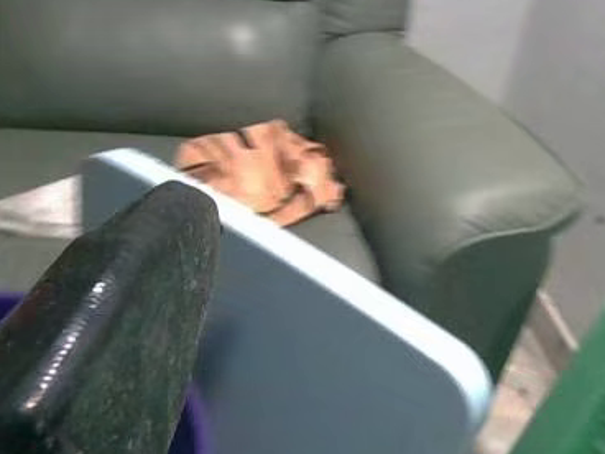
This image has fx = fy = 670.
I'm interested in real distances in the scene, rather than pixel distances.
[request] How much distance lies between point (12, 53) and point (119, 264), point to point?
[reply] 103.9 centimeters
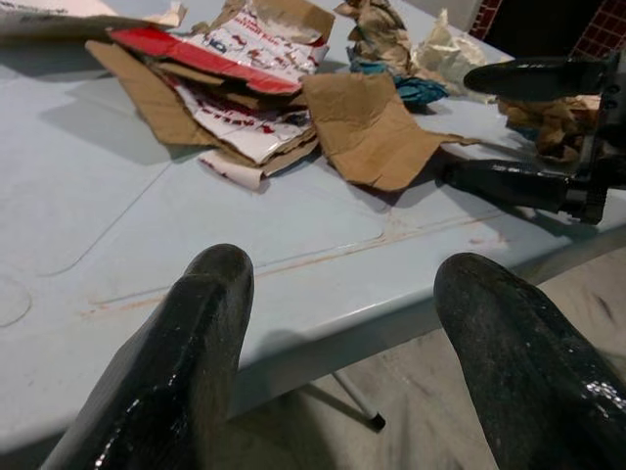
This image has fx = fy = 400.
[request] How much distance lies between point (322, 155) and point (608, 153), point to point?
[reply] 14.4 centimeters
